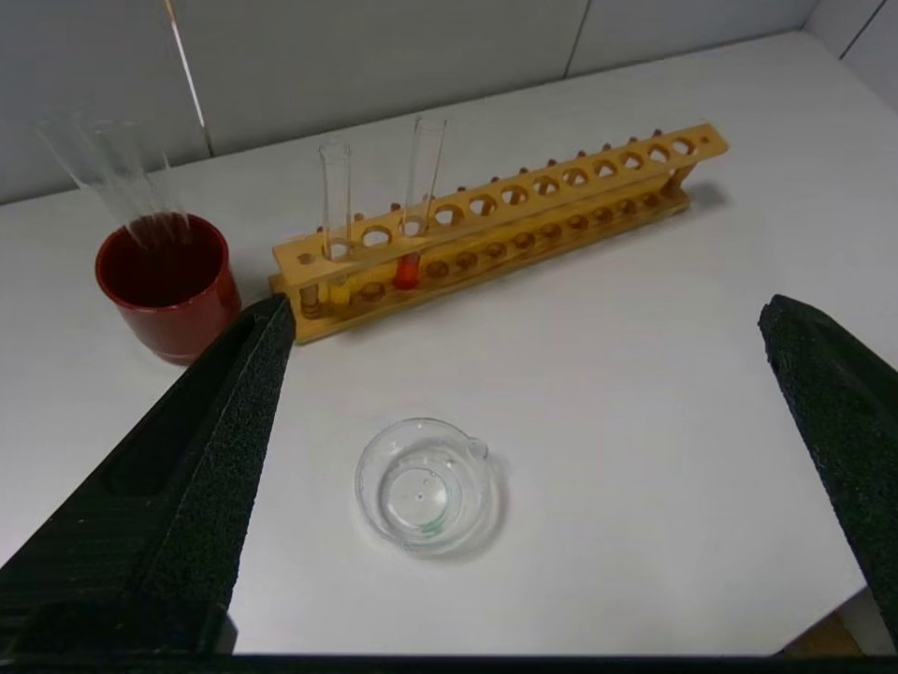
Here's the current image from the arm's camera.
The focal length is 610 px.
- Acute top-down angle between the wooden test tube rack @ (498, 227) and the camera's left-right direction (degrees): 27
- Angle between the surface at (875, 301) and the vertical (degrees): 90
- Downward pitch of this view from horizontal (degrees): 60
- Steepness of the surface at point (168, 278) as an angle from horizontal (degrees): 70
